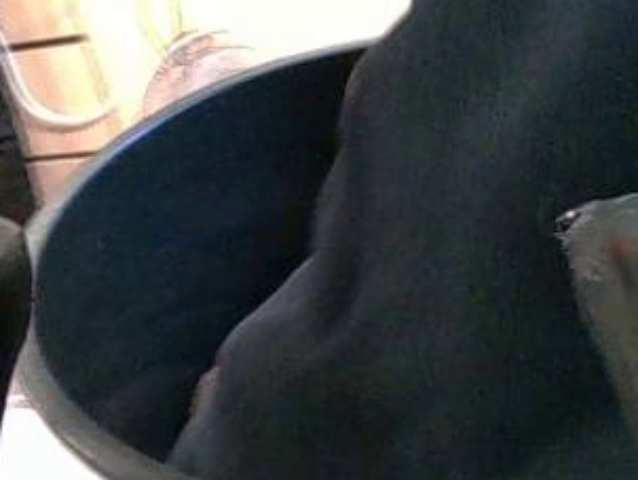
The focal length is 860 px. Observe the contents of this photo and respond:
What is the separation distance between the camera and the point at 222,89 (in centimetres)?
38.9

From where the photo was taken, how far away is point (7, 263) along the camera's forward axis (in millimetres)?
85

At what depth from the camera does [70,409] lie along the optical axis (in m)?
0.23

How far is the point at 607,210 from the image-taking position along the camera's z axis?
103mm

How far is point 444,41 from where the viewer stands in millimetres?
146

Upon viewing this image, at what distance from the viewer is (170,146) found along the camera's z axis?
37.8 cm

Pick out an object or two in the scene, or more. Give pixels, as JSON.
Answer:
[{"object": "dark bin", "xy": [172, 316]}]
